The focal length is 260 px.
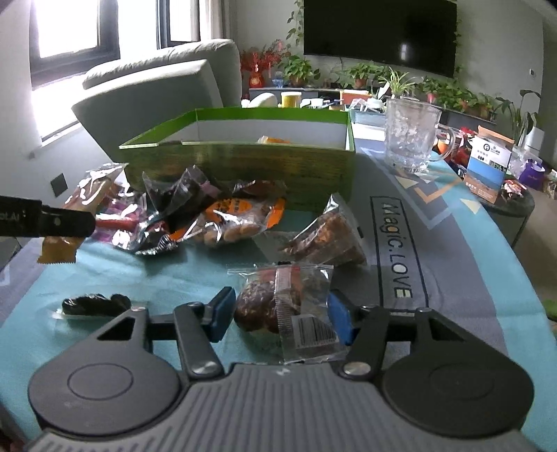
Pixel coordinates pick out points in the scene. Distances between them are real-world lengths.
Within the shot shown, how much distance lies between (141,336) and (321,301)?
85mm

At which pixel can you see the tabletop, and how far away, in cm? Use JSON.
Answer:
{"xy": [453, 278], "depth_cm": 18.1}

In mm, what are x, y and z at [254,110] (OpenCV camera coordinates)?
(-45, -207, 408)

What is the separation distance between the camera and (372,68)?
204.7cm

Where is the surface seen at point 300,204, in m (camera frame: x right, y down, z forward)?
(0.019, -0.028, 0.262)

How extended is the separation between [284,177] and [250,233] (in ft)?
0.270

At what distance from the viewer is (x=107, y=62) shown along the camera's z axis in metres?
1.014

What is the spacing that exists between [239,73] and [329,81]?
6.528 ft

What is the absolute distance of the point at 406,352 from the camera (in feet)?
0.440

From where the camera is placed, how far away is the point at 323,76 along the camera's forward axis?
2285 millimetres

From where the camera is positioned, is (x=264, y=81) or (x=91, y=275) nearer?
(x=91, y=275)

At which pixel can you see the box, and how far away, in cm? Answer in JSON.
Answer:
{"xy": [244, 163], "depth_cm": 24.7}

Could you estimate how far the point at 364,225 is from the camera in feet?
0.804

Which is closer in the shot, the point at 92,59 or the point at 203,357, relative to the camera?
the point at 203,357

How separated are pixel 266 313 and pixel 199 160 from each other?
0.194 m

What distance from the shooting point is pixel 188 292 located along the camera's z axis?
179 mm

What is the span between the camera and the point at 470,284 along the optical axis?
0.174 m

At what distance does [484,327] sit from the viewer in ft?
0.455

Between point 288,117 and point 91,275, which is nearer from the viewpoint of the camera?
point 91,275
